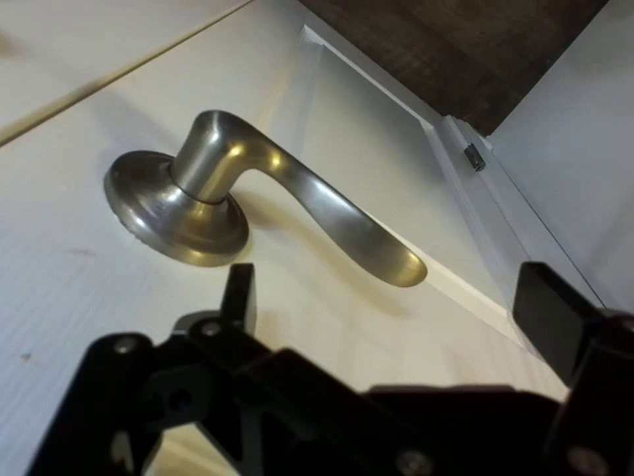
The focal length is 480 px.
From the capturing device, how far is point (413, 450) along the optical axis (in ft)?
0.236

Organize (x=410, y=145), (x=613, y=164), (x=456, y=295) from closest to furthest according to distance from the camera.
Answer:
(x=456, y=295), (x=410, y=145), (x=613, y=164)

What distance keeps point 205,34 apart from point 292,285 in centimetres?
30.2

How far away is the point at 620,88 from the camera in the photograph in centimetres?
85.3

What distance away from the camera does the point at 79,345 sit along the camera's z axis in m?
0.140

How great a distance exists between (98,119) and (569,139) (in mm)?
885

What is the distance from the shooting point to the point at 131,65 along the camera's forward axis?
0.296m

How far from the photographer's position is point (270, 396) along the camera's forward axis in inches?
3.41

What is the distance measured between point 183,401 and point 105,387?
25 millimetres

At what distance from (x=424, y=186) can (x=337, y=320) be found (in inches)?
13.95

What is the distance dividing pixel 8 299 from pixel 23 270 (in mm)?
12

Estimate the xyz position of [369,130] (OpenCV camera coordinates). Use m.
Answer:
(0.063, -0.129, 0.586)

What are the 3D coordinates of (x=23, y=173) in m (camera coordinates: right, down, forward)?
(-0.107, -0.024, 0.173)

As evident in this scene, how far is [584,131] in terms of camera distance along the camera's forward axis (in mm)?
879

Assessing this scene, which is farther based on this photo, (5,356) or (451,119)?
(451,119)

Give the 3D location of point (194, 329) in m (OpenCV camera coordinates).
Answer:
(-0.029, 0.022, 0.113)

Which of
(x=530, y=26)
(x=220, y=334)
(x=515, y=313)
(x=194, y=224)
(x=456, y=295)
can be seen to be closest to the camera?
(x=220, y=334)

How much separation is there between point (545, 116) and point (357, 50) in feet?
1.364

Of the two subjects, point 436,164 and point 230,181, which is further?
point 436,164

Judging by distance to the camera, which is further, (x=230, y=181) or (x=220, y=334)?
(x=230, y=181)

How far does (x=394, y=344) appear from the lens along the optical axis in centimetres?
25.7

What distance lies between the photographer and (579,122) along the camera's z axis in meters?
0.903

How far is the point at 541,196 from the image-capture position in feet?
2.901
